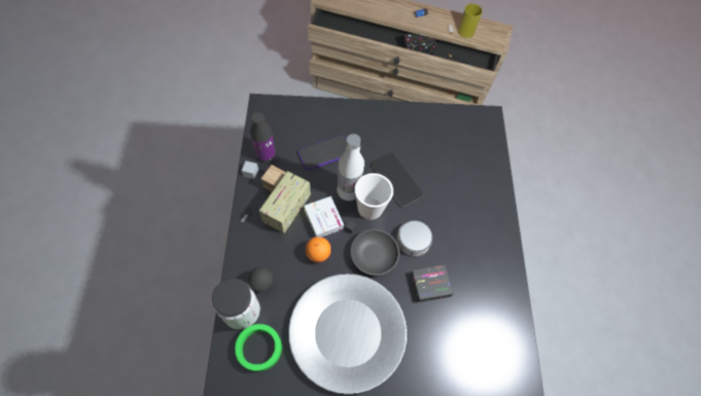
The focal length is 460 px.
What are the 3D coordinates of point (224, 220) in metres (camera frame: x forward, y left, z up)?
(1.990, 0.550, -0.100)

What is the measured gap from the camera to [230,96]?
2.306m

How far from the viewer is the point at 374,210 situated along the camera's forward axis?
3.608 feet

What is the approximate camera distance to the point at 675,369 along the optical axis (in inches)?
70.71

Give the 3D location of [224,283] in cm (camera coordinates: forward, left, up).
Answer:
(94.4, 26.3, -17.8)

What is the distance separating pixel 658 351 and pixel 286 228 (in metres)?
1.638

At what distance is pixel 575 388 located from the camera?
1743mm

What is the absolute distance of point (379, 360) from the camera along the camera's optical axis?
1.001m

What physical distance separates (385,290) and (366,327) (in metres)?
0.095

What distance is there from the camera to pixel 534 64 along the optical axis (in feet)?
8.230

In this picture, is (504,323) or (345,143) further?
(345,143)

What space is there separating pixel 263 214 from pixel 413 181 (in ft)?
1.327

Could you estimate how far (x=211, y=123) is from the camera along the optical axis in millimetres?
2222

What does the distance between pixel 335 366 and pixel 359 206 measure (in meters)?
0.378

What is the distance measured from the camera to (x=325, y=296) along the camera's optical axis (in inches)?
41.75

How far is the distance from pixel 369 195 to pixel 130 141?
147.9 cm

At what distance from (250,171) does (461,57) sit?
1.167 metres

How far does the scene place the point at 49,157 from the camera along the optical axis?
6.856 feet

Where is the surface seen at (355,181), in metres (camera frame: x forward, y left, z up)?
(1.109, -0.012, 0.039)
